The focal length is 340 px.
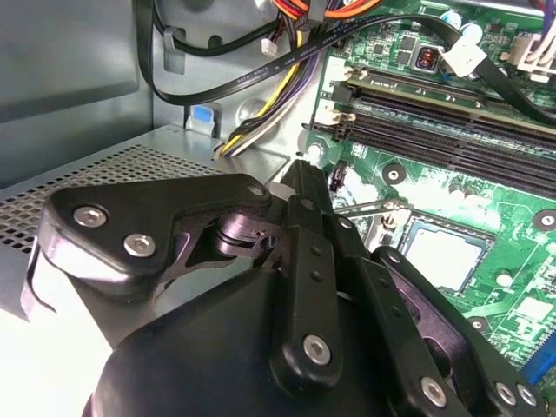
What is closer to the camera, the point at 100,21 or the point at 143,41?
the point at 143,41

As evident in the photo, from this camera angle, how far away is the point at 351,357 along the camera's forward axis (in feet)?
0.243

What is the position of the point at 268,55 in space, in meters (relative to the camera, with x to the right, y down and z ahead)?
(-0.004, -0.076, 0.172)

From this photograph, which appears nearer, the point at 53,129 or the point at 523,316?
the point at 53,129

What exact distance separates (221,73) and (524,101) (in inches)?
5.91

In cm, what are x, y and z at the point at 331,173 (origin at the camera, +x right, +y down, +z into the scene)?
(3.0, -1.9, 19.2)

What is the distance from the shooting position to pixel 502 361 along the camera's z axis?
0.088m

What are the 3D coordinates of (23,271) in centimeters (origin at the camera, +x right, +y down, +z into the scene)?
(-7.6, 1.9, 10.1)

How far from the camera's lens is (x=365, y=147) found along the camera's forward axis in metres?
0.180

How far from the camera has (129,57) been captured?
0.193 m

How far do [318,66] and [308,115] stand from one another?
0.027 metres

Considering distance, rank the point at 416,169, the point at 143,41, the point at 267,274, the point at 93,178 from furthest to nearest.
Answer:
the point at 416,169 → the point at 93,178 → the point at 143,41 → the point at 267,274

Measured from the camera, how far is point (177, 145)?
200 millimetres

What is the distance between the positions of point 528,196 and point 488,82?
0.066 metres

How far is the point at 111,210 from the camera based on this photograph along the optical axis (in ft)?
0.244

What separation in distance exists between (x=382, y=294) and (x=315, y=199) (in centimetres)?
5.4

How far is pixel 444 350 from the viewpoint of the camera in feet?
0.320

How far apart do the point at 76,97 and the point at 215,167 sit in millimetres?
76

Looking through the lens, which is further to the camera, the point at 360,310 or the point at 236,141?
the point at 236,141

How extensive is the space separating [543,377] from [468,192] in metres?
0.115

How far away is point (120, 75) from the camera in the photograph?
19.1cm

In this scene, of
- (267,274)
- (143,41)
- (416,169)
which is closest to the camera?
(267,274)

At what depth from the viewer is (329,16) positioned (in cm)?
12.7
